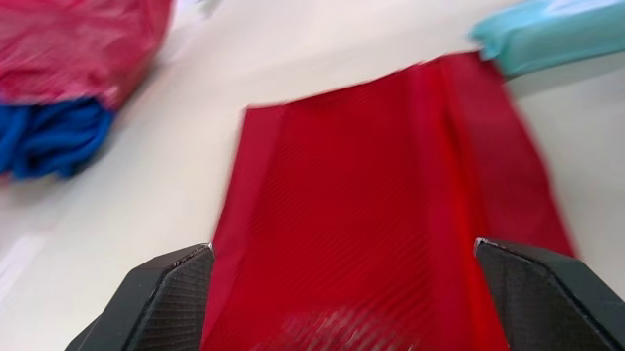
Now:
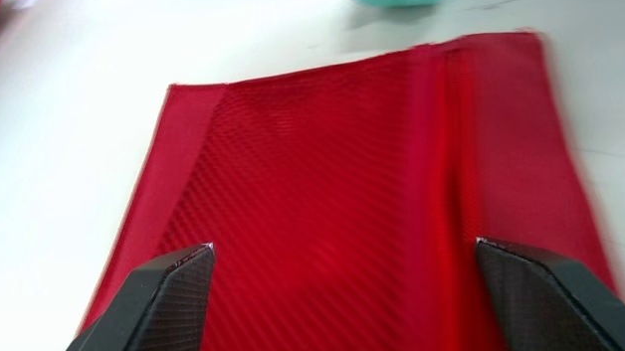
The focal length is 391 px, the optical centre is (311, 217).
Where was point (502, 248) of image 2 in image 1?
on the gripper
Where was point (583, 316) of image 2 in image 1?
on the gripper
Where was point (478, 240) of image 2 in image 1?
on the gripper
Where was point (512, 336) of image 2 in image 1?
on the gripper
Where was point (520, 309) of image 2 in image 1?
on the gripper
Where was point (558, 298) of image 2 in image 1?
on the gripper
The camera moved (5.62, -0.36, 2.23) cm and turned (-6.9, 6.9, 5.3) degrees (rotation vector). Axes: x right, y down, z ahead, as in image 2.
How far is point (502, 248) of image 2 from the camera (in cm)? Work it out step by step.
In image 1: it moves with the camera, so can't triangulate
Depth ≈ 8.7 cm
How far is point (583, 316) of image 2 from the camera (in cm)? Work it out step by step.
In image 1: it moves with the camera, so can't triangulate
Depth ≈ 6.1 cm
